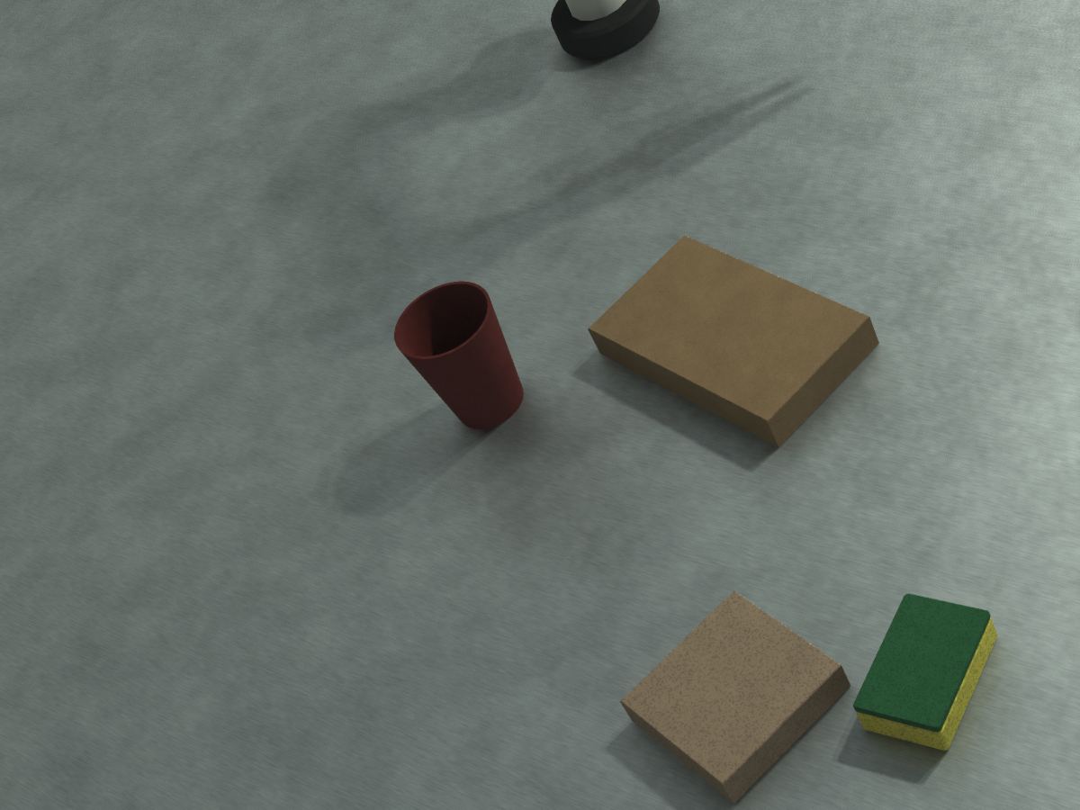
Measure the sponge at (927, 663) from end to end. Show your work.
True span ~ 10.6 cm
Opposite edges: (896, 737), (954, 603)
Span in the image = sqrt((954 - 896)**2 + (737 - 603)**2) = 146 px
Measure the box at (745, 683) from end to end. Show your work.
True span ~ 12.5 cm
Opposite edges: (674, 755), (795, 634)
Span in the image = sqrt((795 - 674)**2 + (755 - 634)**2) = 171 px
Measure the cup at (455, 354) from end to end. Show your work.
True span ~ 13.2 cm
Opposite edges: (431, 289), (482, 428)
Span in the image = sqrt((482 - 431)**2 + (428 - 289)**2) = 148 px
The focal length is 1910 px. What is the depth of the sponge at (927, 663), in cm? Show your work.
Depth = focal length * true span / span in the image = 1910 * 10.6 / 146 = 138.7 cm
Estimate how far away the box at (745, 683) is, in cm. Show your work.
Depth = focal length * true span / span in the image = 1910 * 12.5 / 171 = 139.6 cm
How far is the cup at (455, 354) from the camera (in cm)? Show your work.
Depth = focal length * true span / span in the image = 1910 * 13.2 / 148 = 170.4 cm
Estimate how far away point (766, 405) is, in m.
1.54
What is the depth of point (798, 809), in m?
1.33
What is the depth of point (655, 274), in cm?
169.9
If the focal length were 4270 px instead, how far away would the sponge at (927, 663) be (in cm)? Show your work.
Depth = focal length * true span / span in the image = 4270 * 10.6 / 146 = 310.0 cm
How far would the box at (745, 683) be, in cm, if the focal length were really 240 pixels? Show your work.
Depth = focal length * true span / span in the image = 240 * 12.5 / 171 = 17.5 cm
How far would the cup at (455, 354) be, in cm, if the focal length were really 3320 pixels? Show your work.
Depth = focal length * true span / span in the image = 3320 * 13.2 / 148 = 296.1 cm
